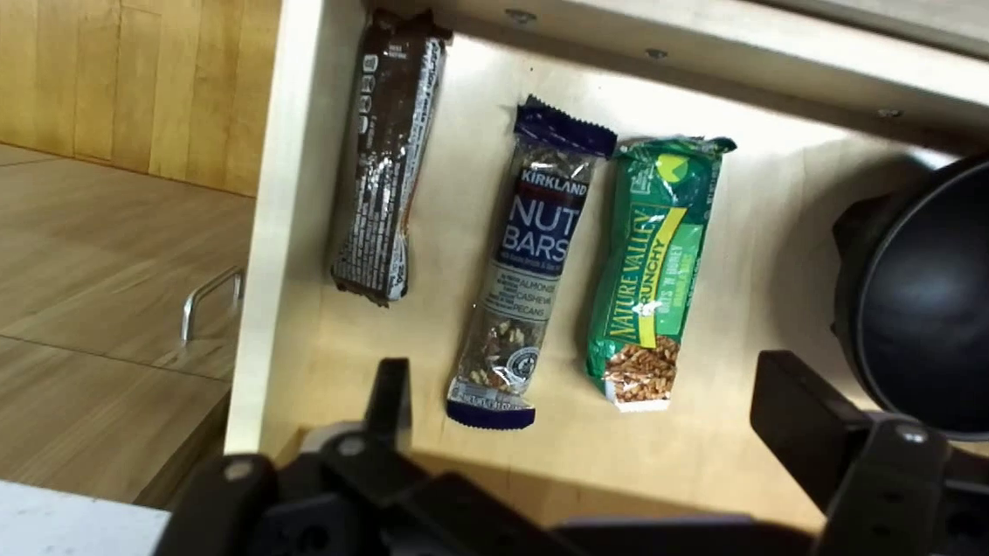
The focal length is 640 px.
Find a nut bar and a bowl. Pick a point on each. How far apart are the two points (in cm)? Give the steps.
Nut bar: pixel (522, 284), depth ≈ 30.1 cm
Bowl: pixel (946, 298), depth ≈ 29.1 cm
Gap in the image plane ≈ 19.2 cm
Depth gap = 30.1 − 29.1 = 1.0 cm
Distance = √(gap in the image plane² + depth gap²) = √(19.2² + 1.0²) = 19.2 cm
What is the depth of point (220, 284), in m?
0.483
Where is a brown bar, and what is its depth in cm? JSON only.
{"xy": [389, 166], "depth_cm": 28.1}
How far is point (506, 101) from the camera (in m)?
0.298
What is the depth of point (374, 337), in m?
0.329
